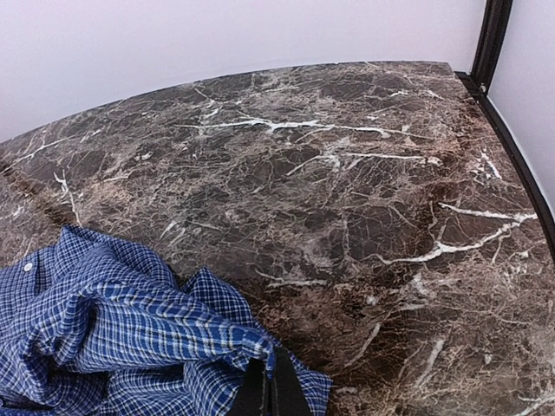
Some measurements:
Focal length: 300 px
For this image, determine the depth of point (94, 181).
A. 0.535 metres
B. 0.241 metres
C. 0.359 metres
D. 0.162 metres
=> C.
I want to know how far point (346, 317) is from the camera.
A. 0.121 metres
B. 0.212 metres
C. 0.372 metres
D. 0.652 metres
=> B.
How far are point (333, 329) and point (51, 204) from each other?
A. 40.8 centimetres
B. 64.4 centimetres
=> A.
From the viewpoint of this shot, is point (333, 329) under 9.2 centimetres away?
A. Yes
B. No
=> B.
